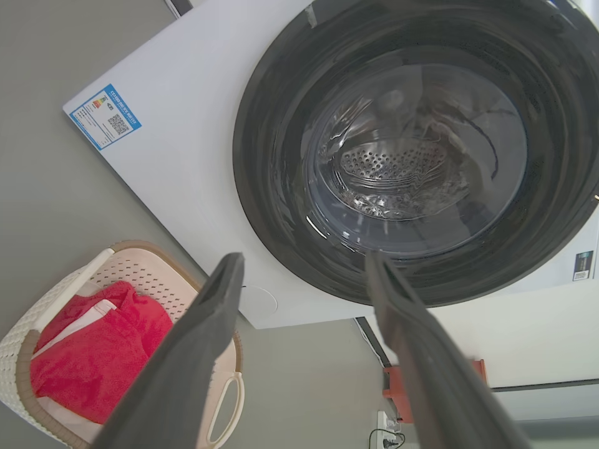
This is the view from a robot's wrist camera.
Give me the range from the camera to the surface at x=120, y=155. About 50 cm
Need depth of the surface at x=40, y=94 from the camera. About 47 cm
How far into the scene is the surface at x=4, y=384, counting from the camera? About 30 cm
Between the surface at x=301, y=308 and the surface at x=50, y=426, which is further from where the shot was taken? The surface at x=301, y=308
